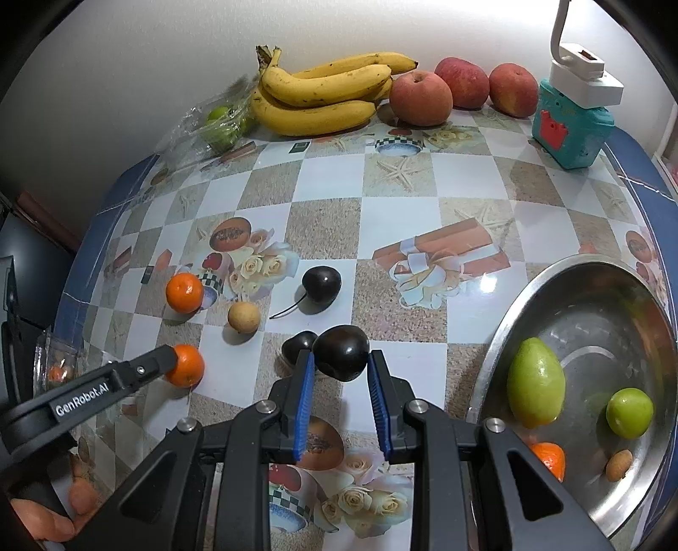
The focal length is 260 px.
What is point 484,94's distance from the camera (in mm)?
215

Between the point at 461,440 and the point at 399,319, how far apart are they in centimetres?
11.0

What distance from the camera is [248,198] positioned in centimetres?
25.6

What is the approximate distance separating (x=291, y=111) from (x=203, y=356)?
28.9 centimetres

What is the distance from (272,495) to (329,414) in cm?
8.1

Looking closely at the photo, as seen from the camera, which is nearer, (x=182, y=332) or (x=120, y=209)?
(x=182, y=332)

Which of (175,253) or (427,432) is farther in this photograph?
(175,253)

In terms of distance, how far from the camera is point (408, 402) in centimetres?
8.1

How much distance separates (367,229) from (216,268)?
14.6cm

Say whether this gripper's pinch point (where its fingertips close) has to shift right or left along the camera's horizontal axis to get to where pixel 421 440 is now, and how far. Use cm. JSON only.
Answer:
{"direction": "right", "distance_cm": 2.5}

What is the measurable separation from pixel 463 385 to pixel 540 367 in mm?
52

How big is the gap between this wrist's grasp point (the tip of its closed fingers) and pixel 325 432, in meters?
0.06

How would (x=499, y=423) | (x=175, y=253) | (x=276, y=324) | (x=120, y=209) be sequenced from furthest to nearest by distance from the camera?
1. (x=120, y=209)
2. (x=175, y=253)
3. (x=276, y=324)
4. (x=499, y=423)

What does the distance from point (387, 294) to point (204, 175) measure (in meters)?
0.30

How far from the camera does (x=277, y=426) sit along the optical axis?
7.6 centimetres

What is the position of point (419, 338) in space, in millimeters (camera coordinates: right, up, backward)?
(54, -31, -165)

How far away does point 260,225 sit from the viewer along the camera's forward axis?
0.776ft

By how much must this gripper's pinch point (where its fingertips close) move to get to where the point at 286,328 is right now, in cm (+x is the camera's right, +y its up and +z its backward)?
(-3.9, 0.9, -6.2)

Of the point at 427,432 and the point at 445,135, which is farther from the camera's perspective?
the point at 445,135

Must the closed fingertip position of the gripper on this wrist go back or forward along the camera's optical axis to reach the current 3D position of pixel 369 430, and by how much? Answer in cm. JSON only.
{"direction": "forward", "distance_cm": 2.0}

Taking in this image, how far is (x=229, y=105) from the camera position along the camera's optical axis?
0.33 m

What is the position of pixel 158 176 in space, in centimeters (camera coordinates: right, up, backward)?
(-33.7, 21.7, -36.9)

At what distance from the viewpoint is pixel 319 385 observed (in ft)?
0.55

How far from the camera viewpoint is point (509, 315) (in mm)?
124

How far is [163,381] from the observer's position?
7.87 inches

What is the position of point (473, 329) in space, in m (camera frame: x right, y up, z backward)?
(0.091, -0.026, -0.157)

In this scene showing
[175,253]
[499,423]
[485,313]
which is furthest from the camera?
[175,253]
